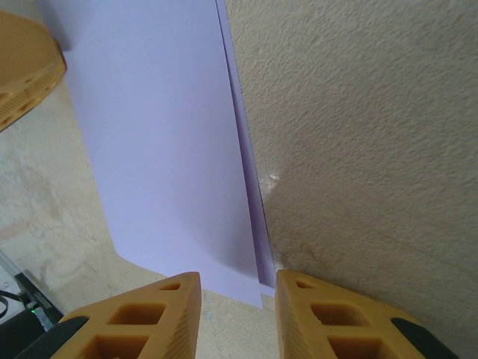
To aim the arm at the paper seen at 148,82, jog it 3 centimetres to the left and 6 centimetres up.
The gripper's remaining advance to be level with the paper seen at 148,82 is 3 centimetres.
